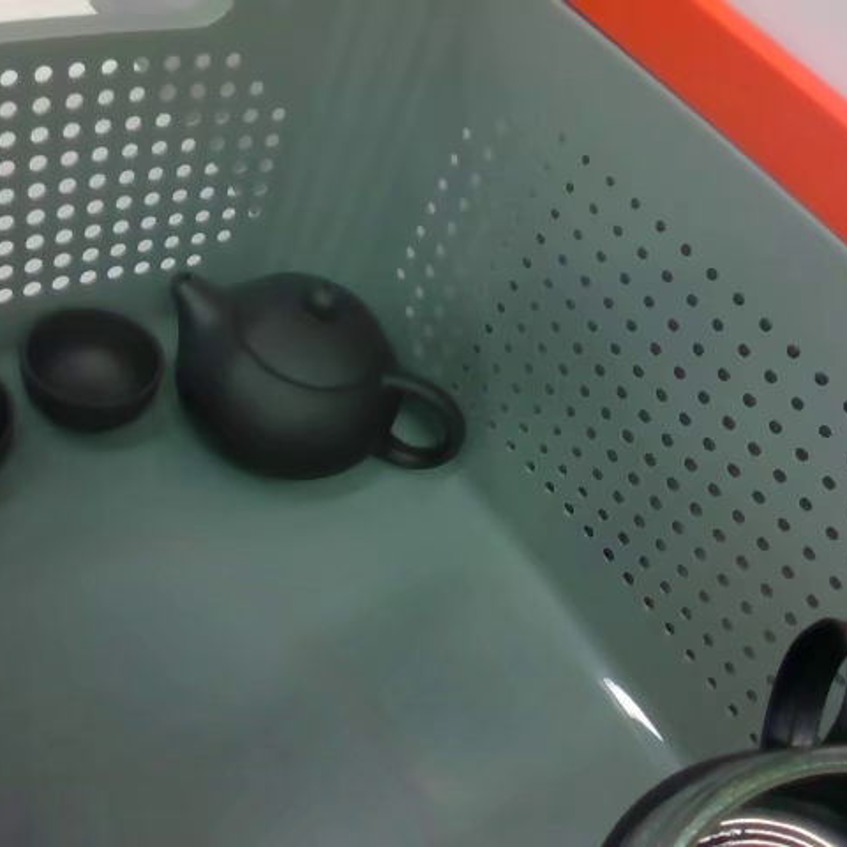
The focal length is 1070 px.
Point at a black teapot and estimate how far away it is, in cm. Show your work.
Position in the image: (295, 397)
Edges: (177, 375), (415, 375)
Size in pixels = 415 - 177 = 238 px
Actual size ≈ 8.6 cm
Depth = focal length · actual size / size in pixels = 1070 · 8.6 / 238 = 38.7 cm
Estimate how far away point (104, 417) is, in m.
0.368
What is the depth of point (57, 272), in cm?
36.2
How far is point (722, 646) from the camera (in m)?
0.333
